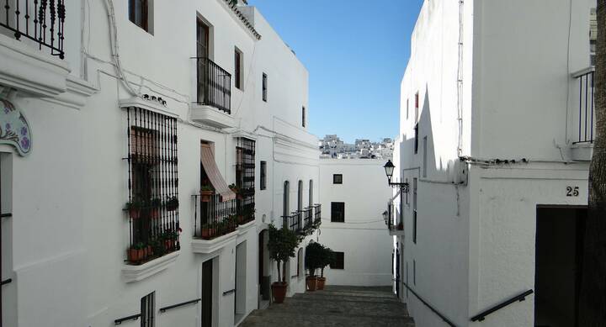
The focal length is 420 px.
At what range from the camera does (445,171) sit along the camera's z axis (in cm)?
749

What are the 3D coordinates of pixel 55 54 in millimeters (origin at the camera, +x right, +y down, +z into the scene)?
(-2543, -1123, 4328)

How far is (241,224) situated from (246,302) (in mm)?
2247

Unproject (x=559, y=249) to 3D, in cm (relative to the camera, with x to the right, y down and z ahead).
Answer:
(531, 178, 873)

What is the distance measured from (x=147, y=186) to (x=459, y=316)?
5.09 m

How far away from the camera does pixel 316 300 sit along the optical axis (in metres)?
14.0

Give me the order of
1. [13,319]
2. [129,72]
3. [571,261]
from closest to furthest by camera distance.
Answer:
1. [13,319]
2. [129,72]
3. [571,261]

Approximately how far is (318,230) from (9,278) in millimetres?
19346

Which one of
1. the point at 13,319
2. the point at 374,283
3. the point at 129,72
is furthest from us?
the point at 374,283

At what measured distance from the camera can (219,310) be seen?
918 centimetres

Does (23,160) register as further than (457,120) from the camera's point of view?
No

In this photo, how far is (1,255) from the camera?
3.75 meters

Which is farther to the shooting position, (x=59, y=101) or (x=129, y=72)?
(x=129, y=72)

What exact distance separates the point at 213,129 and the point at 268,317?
534cm

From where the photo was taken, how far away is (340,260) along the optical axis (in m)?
24.0

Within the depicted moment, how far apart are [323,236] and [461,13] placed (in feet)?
62.4

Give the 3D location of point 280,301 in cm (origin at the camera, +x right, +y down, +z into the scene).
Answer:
(-70, 435, 1328)

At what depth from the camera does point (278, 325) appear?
10.2 m

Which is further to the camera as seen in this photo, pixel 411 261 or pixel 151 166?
pixel 411 261

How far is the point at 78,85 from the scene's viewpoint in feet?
15.1

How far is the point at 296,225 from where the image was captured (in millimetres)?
16266

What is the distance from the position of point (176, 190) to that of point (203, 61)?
9.20 ft

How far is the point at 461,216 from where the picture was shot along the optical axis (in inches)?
245
